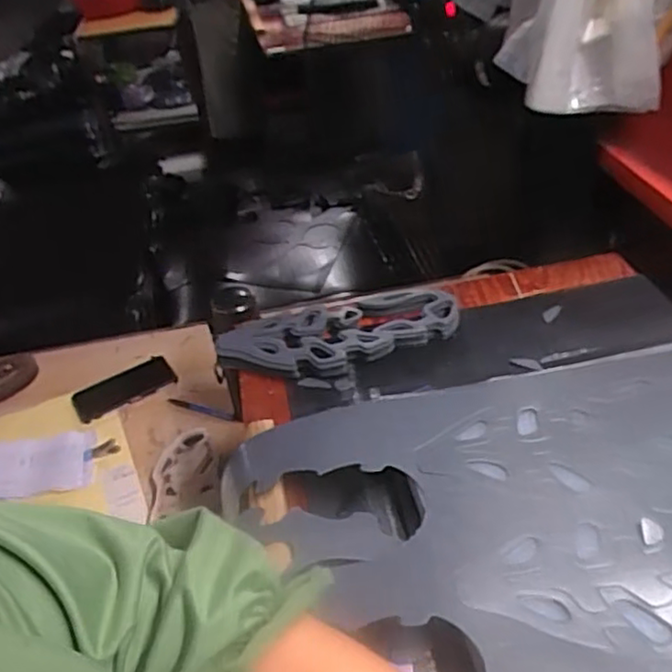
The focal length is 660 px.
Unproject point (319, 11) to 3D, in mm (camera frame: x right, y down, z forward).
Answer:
(-54, -1098, 2230)

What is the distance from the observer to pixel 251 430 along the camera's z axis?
0.662 meters

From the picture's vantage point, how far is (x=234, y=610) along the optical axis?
293mm

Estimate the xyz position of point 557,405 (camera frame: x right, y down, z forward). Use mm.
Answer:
(205, 64, 608)

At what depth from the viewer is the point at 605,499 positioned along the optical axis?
52.7 centimetres

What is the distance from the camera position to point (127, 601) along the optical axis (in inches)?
11.53

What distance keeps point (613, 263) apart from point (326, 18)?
65.98 inches

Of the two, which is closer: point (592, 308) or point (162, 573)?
point (162, 573)

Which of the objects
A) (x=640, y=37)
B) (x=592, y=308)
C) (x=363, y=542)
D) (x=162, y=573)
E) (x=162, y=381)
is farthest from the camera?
(x=162, y=381)

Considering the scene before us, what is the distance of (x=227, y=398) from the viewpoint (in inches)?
43.37

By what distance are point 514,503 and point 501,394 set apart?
124mm

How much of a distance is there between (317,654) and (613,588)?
0.883 feet

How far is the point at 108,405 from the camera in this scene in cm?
113.9

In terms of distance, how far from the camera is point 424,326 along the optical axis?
0.756 m

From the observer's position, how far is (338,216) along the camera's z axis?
5.826 ft

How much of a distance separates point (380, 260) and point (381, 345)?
93.4 centimetres

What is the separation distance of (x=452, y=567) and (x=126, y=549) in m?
0.270

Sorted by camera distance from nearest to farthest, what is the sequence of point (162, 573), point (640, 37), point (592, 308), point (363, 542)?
point (162, 573)
point (363, 542)
point (640, 37)
point (592, 308)

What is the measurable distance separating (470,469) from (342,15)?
1956 mm

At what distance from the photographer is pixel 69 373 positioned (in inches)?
48.86

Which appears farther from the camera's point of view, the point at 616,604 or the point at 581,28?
the point at 581,28

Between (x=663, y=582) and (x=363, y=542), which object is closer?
(x=663, y=582)

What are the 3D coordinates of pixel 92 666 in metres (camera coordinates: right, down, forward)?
(-0.098, 0.133, 0.266)
